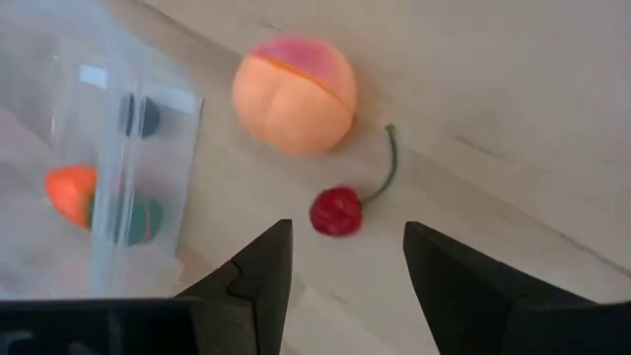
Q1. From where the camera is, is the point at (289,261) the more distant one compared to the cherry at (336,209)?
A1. no

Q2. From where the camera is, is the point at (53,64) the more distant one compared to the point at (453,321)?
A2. yes

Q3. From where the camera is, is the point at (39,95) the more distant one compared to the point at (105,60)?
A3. yes

